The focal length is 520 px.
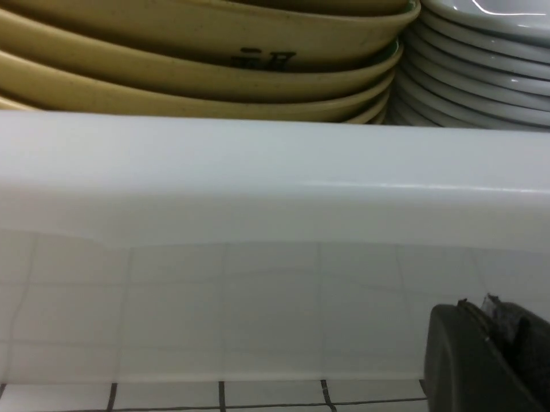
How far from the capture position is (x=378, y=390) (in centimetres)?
25.6

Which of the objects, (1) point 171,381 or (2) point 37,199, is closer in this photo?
(2) point 37,199

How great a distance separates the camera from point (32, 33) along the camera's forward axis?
172mm

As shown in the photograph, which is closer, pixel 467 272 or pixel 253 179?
pixel 253 179

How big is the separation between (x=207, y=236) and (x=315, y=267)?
0.05 m

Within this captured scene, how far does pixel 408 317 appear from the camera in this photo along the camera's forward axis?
0.20 metres

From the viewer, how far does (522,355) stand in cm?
9.0

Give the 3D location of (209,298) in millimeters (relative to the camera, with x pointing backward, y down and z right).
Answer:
(-189, 34, -24)

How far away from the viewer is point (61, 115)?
140 mm

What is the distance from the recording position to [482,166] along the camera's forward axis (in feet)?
0.45

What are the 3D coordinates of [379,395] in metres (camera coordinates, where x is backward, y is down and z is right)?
(-0.255, 0.094, 0.052)

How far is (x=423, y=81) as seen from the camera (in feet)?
0.81

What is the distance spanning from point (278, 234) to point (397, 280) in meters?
0.07

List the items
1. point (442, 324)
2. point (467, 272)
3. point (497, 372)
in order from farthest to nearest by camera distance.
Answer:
point (467, 272)
point (442, 324)
point (497, 372)

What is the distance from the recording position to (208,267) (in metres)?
0.17

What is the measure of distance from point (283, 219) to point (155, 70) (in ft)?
0.28

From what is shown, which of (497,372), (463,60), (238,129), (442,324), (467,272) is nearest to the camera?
(497,372)

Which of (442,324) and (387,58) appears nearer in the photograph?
(442,324)

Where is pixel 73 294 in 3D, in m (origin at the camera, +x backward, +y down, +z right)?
(-0.184, 0.032, -0.071)

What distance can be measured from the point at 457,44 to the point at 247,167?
0.14 meters

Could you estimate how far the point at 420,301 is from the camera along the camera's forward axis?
193 millimetres

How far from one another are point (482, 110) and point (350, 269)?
0.368 feet

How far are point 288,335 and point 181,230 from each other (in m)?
0.10
